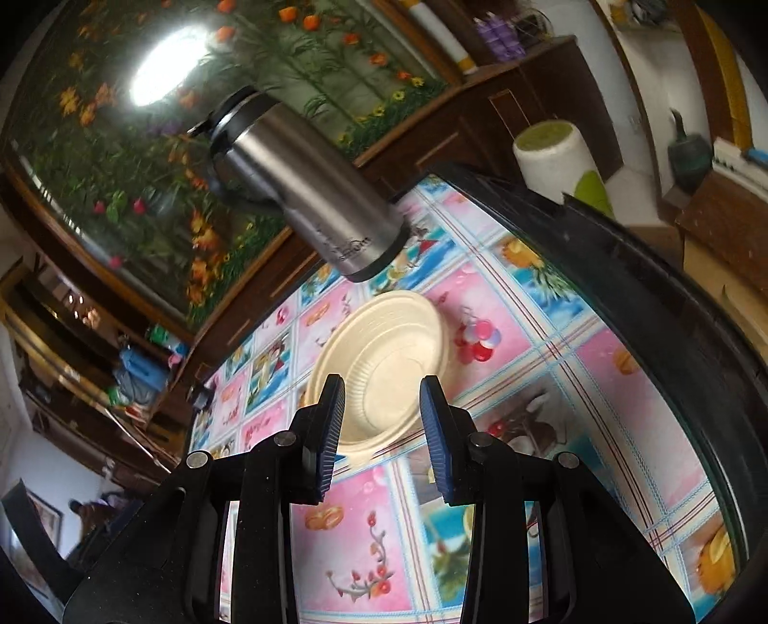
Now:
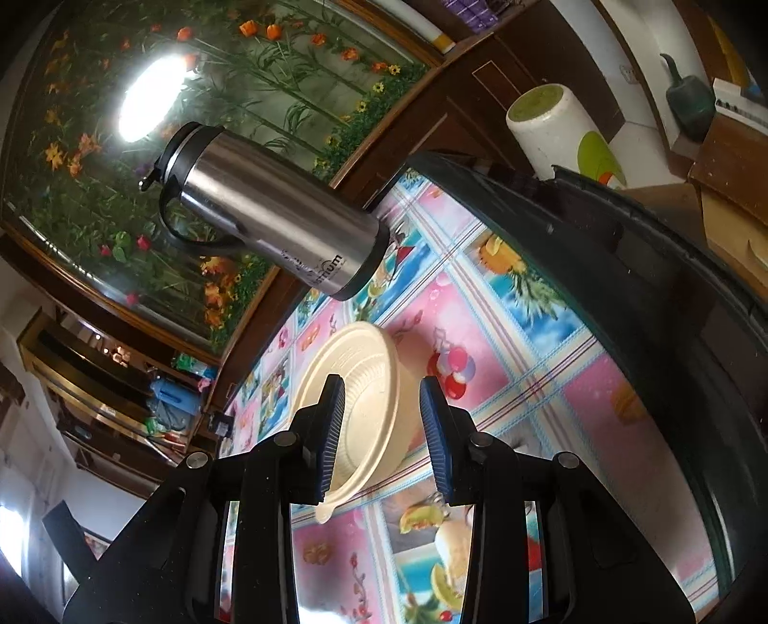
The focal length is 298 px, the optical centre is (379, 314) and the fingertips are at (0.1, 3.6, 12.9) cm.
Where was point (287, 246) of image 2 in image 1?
[320, 221]
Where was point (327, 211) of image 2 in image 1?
[361, 197]
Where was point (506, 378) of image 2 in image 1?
[528, 343]
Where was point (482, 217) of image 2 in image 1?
[505, 223]
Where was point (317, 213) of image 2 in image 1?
[351, 197]
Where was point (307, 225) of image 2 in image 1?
[341, 206]
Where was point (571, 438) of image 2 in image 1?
[584, 386]
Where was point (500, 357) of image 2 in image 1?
[523, 328]
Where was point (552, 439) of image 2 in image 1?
[570, 387]
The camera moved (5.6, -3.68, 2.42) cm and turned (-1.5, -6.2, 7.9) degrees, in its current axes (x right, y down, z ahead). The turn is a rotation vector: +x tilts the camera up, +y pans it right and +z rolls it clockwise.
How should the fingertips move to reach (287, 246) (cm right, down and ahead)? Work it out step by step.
In image 1: (320, 221)
Lens distortion: small
With the camera's turn undone = (320, 221) rotated by (1.5, 6.2, -7.9) degrees = (340, 221)
Disparity in x = 340 - 287 = 53 px
Pixels from centre = 340 - 379 = -39 px
Depth = (focal length * move right - pixels from centre * move ahead) / disparity = (298 * 5.6 - (-39) * 2.42) / 53 = (1668.8 - (-94.38)) / 53 = 1763.18 / 53 = 33.3 cm
Right of the camera: about -10.8 cm
Down from the camera: about -8.0 cm
From the fingertips = (right, down, depth) - fingertips = (-10.8, -8.0, 33.3) - (0.1, 3.6, 12.9) = (-10.9, -11.6, 20.4) cm
Would closing now pinch that exact spot? no
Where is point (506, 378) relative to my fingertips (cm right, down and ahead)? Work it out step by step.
In image 1: (528, 343)
Lens distortion: too large to triangulate
Depth by eye: about 15.7 cm
Right of the camera: about 7.3 cm
Down from the camera: about 3.7 cm
From the fingertips = (right, down, depth) - fingertips = (7.3, 3.7, 15.7) - (0.1, 3.6, 12.9) = (7.2, 0.1, 2.8) cm
Would closing now pinch that exact spot? no
